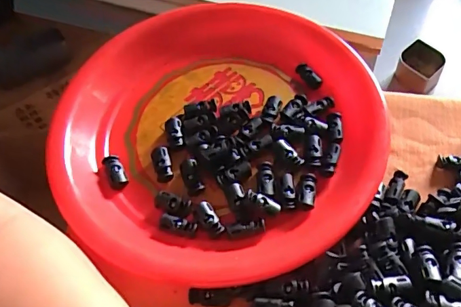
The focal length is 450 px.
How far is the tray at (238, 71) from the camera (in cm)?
36.3
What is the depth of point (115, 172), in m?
0.340
